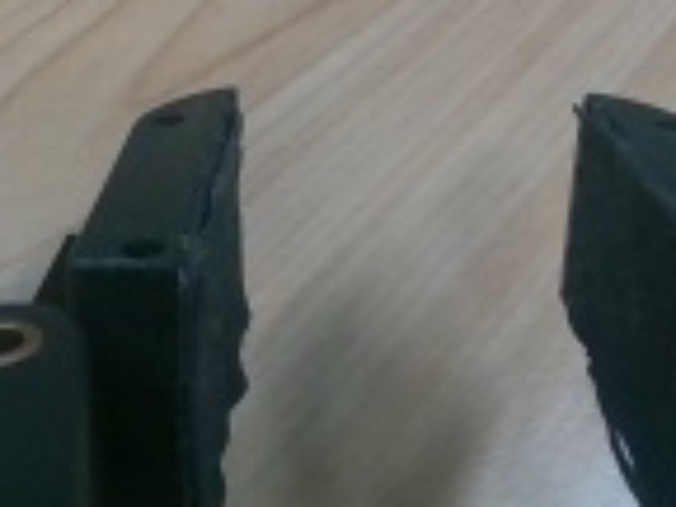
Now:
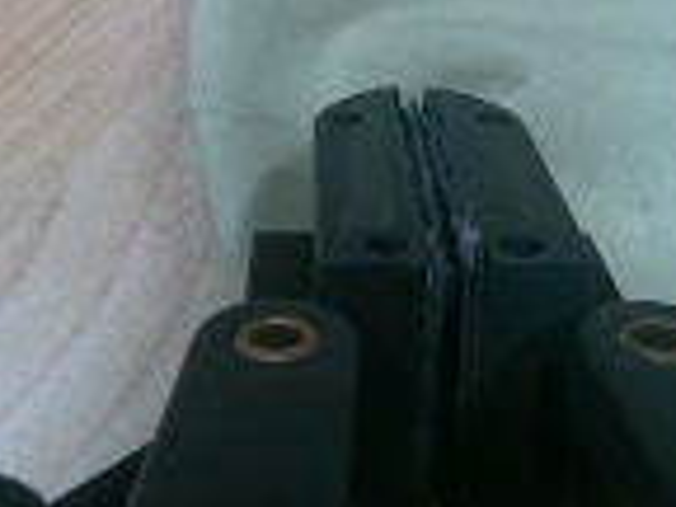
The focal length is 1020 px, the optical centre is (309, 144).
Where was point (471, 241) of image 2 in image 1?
on the gripper
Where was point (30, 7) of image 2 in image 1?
out of view
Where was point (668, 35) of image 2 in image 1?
out of view
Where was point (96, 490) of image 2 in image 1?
on the gripper
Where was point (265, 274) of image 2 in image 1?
on the gripper
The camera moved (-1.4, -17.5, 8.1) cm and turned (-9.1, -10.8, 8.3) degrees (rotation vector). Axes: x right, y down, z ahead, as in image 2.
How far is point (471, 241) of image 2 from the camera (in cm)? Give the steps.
Match in image 1: it moves with the camera, so can't triangulate
Depth: about 7.8 cm
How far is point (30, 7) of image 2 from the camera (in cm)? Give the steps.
Match in image 1: out of view, so can't triangulate
Depth: about 13.0 cm
